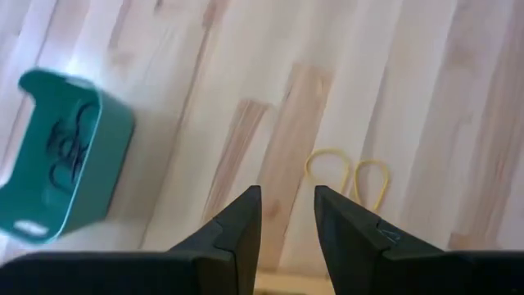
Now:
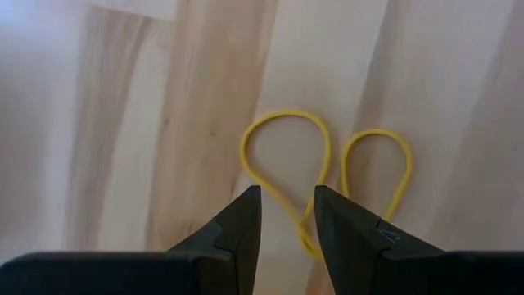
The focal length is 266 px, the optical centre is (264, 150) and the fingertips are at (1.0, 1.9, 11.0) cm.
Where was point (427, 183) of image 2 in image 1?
[396, 188]
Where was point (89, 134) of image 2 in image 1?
[228, 156]
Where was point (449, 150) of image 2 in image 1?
[406, 172]
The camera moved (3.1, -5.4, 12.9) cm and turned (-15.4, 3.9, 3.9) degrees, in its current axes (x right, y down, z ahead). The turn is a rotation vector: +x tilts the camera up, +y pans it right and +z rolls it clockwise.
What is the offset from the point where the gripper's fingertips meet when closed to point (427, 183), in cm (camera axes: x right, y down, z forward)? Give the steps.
Match in image 1: (396, 188)
Lens distortion: small
Corrected for the turn = (396, 188) rotated by (15.4, -3.9, -3.9) degrees = (374, 108)
Disparity in y = 108 - 183 = -75 px
Pixels from centre = 108 - 150 = -42 px
Depth = (focal length · move down - pixels from centre · move ahead) / disparity = (266 · (-5.4) - (-42) · 12.9) / (-75) = (-1436.4 - (-541.8)) / (-75) = -894.6 / (-75) = 11.9 cm
Right of the camera = (x - centre x) · depth / focal length = (427 - 264) · 11.9 / 266 = 7.3 cm
Down from the camera = (y - centre y) · depth / focal length = (183 - 150) · 11.9 / 266 = 1.5 cm
From the fingertips = (right, down, depth) - fingertips = (7.3, 1.5, 11.9) - (1.0, 1.9, 11.0) = (6.3, -0.4, 0.9) cm
Between the fingers? no
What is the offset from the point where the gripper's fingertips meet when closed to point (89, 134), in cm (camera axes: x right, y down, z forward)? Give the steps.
Match in image 1: (228, 156)
Lens distortion: small
Corrected for the turn = (228, 156) rotated by (15.4, -3.9, -3.9) degrees = (206, 86)
Disparity in x = 206 - 89 = 117 px
Pixels from centre = 206 - 264 = -58 px
Depth = (focal length · move right - pixels from centre · move ahead) / disparity = (266 · 3.1 - (-58) · 12.9) / 117 = (824.6 - (-748.2)) / 117 = 1572.8 / 117 = 13.4 cm
Right of the camera = (x - centre x) · depth / focal length = (89 - 264) · 13.4 / 266 = -8.8 cm
Down from the camera = (y - centre y) · depth / focal length = (134 - 150) · 13.4 / 266 = -0.8 cm
From the fingertips = (right, down, depth) - fingertips = (-8.8, -0.8, 13.4) - (1.0, 1.9, 11.0) = (-9.8, -2.7, 2.4) cm
Between the fingers? no
